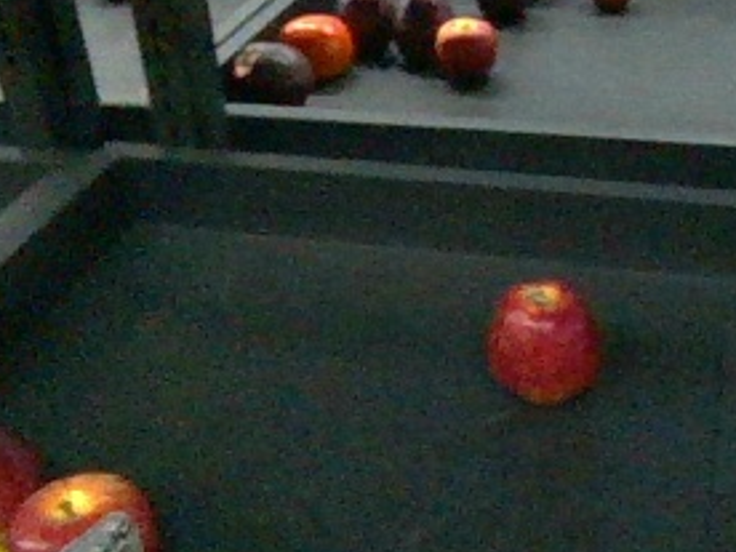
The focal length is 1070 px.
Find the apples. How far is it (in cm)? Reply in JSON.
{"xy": [545, 340], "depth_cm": 73.1}
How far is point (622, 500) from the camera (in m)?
0.683
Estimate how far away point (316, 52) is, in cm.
124.9
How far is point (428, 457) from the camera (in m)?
0.722
